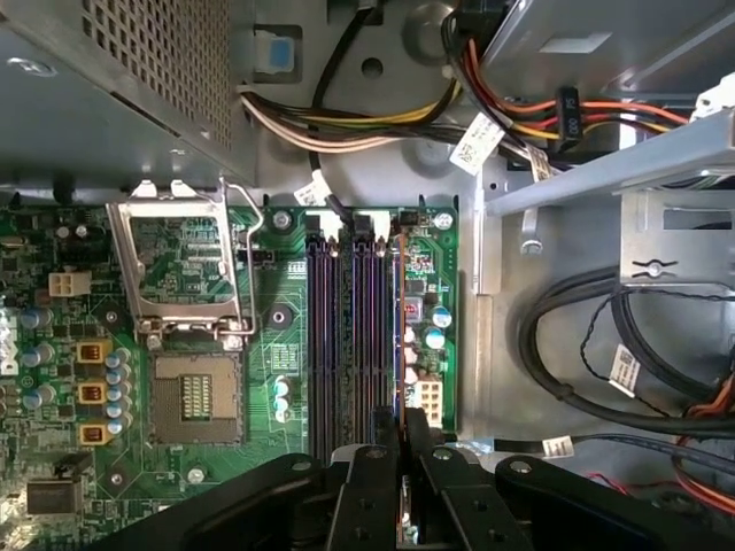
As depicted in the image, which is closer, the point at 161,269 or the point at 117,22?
the point at 117,22

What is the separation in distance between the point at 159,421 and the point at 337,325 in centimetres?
9.2

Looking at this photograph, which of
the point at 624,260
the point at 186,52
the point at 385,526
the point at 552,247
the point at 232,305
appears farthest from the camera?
the point at 552,247

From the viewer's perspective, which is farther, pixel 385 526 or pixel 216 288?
pixel 216 288

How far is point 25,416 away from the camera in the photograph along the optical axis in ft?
0.666

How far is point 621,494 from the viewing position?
0.298 feet

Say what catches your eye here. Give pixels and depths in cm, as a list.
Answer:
- open CPU socket (196, 396): 20.4 cm
- ram (400, 344): 19.9 cm

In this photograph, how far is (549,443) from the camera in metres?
0.213

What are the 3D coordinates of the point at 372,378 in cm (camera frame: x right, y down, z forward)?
(0.2, 4.3, 20.1)

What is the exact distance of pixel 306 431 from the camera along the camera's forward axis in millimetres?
207

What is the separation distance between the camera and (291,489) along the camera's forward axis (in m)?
0.096

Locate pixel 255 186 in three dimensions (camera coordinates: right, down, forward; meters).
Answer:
(-0.052, -0.043, 0.209)

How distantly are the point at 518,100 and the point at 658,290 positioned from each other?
9.7cm

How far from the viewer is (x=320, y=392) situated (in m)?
0.201

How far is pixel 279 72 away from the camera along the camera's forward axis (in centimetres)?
20.6

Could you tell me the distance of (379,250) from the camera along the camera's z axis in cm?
19.7

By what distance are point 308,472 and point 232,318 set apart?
0.111 meters

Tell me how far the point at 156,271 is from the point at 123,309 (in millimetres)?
23
